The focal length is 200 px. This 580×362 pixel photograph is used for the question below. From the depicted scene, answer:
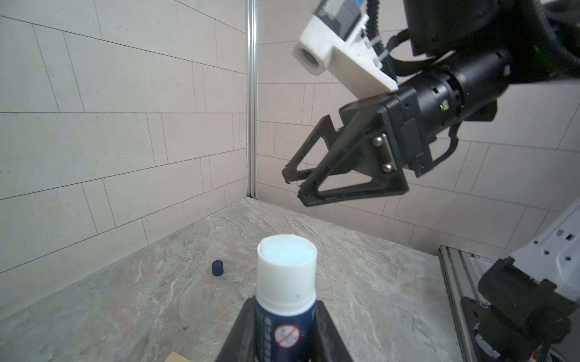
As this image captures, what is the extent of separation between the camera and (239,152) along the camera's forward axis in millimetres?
837

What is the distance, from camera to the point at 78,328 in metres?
0.354

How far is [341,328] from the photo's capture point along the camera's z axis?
379 millimetres

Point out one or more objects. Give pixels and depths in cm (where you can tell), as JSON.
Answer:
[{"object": "envelope", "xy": [176, 357]}, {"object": "glue stick", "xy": [284, 301], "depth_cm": 7.4}]

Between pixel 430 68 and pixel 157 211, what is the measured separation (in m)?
0.672

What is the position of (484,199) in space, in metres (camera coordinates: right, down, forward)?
(0.558, 0.018, 0.552)

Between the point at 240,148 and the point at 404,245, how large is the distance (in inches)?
27.45

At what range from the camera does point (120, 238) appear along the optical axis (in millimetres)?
529

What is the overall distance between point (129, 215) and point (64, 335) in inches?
10.25

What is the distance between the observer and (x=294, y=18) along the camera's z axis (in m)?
0.664

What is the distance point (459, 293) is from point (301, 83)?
709 mm

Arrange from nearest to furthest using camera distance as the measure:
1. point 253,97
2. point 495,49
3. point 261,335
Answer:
point 261,335 < point 495,49 < point 253,97

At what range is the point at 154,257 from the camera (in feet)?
1.721

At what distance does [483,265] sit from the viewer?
548mm

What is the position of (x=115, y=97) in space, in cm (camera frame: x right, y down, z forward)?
(-37.5, -20.4, 46.1)

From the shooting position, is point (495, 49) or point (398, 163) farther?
point (495, 49)

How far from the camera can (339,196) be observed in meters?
0.165

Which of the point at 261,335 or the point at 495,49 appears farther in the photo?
the point at 495,49
